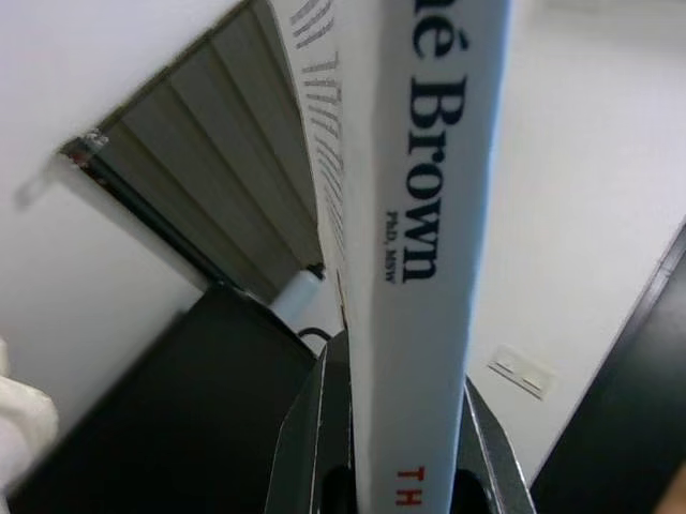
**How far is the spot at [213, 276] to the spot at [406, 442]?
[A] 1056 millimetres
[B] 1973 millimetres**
[A] 1056 millimetres

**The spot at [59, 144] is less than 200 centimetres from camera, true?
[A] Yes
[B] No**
[A] Yes

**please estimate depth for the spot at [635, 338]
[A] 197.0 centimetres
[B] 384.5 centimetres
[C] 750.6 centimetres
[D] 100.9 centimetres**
[D] 100.9 centimetres

